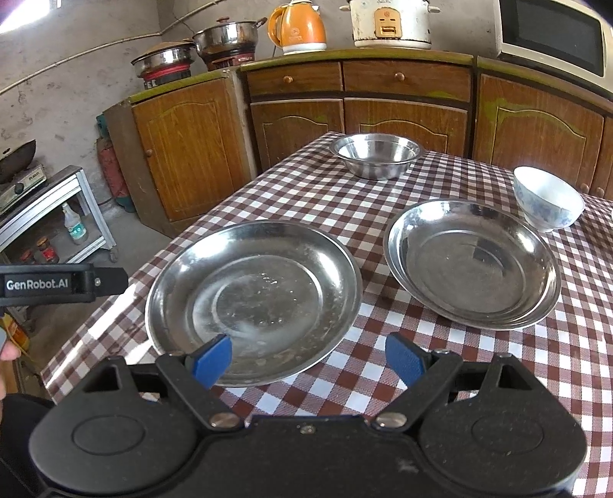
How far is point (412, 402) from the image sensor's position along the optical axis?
6.1 centimetres

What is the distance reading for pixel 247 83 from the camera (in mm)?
854

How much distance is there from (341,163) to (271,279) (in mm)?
320

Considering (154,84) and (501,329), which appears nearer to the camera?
(501,329)

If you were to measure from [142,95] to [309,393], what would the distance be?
3.616ft

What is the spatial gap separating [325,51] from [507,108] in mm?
528

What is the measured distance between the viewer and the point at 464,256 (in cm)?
29.8

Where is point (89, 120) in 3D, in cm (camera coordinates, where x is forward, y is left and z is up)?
(121.5, 137.9, 93.3)

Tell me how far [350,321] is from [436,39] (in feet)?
3.906

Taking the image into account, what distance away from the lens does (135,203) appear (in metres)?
1.290

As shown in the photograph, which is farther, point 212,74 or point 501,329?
point 212,74

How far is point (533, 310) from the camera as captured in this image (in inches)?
8.10

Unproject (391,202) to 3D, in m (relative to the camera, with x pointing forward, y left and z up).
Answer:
(0.399, -0.123, 0.098)

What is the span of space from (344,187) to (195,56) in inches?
47.28

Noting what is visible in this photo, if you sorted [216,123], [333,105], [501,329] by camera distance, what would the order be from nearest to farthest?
[501,329], [333,105], [216,123]

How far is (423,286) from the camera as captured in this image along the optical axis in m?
0.271

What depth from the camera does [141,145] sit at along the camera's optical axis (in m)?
0.889

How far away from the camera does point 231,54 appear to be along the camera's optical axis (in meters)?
0.898

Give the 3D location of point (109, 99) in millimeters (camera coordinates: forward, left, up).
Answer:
(1272, 1294, 1105)

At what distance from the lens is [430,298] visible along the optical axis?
25.3 centimetres

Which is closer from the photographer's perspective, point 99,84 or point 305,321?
point 305,321

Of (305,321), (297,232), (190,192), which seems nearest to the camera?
(305,321)

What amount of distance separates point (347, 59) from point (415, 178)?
1.589 feet
